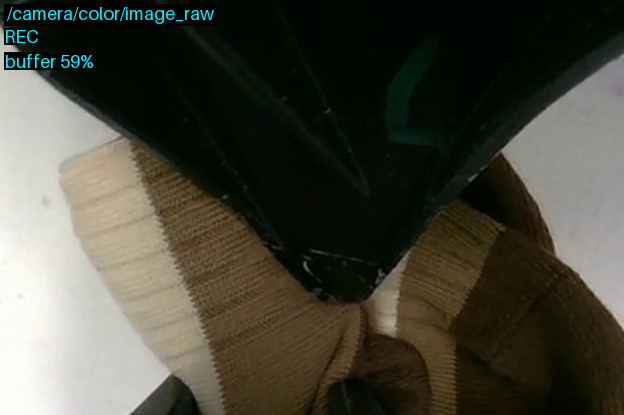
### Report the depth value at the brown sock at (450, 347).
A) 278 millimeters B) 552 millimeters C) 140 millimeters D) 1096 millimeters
C

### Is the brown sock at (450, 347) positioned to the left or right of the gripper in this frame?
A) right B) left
A

